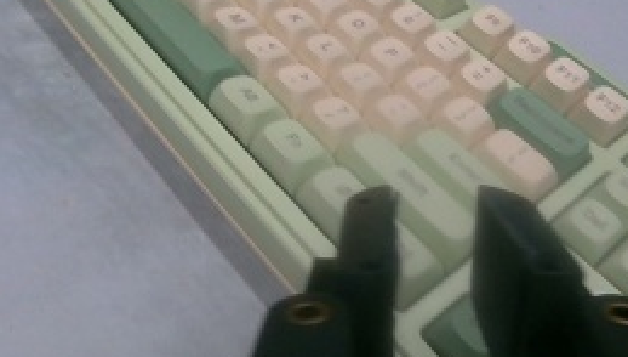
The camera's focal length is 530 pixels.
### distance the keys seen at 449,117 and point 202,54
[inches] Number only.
3.3

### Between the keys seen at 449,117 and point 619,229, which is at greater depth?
keys seen at 449,117

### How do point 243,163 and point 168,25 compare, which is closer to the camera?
point 243,163

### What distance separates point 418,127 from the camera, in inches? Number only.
6.8

